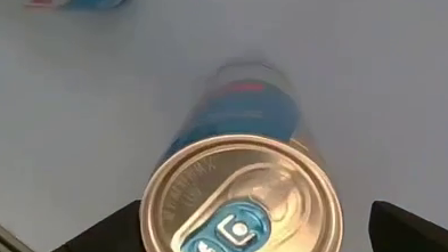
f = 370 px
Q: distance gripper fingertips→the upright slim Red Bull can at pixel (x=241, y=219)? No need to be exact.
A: 1 inch.
